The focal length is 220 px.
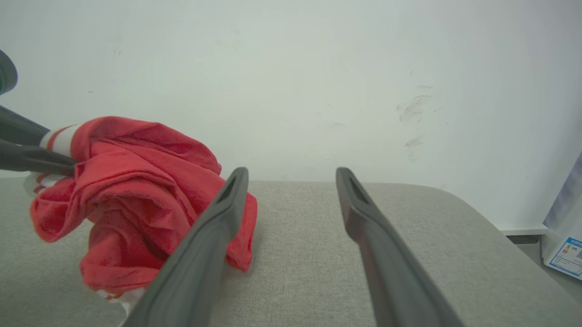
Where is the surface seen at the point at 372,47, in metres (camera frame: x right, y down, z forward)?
(0.191, -0.265, 0.510)

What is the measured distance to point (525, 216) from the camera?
0.678m

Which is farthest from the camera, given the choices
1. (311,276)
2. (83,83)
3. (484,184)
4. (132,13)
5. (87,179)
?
(484,184)

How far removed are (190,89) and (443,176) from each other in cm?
73.5

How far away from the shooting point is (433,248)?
28.1 cm

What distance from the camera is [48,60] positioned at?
0.537 metres

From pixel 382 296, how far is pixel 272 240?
0.781 feet

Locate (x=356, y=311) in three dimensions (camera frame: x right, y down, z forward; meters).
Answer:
(0.062, 0.143, 0.206)

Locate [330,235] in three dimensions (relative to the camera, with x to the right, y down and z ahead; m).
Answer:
(0.054, 0.099, 0.294)

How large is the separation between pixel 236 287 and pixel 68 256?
0.700 ft

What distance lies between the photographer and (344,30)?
499 millimetres

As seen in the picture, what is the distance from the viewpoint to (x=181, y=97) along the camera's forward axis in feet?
1.859

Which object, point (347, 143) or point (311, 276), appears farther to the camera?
point (347, 143)

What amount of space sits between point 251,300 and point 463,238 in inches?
11.49

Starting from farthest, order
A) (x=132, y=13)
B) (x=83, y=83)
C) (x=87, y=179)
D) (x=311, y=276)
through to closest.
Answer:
(x=83, y=83)
(x=132, y=13)
(x=311, y=276)
(x=87, y=179)

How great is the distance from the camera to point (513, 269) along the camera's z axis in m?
0.251

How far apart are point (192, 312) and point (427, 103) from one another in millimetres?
649

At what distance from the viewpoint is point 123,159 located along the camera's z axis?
140mm

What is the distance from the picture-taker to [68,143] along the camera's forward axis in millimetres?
139

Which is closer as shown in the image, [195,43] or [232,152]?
[195,43]

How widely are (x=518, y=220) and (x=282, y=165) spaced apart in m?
0.788

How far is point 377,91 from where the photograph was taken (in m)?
0.548

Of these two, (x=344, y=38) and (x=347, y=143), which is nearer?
(x=344, y=38)
